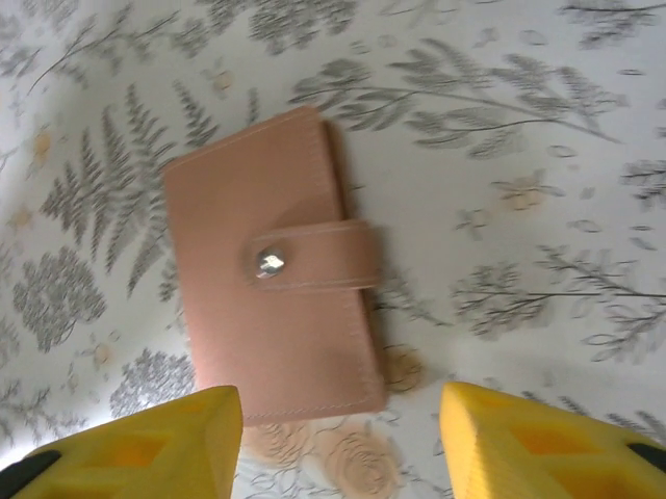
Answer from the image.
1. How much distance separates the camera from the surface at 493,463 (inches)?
It's 2.5 in away.
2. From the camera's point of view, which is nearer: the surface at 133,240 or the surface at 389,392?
The surface at 389,392 sits closer.
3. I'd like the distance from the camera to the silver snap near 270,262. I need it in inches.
Maybe 5.3 in.
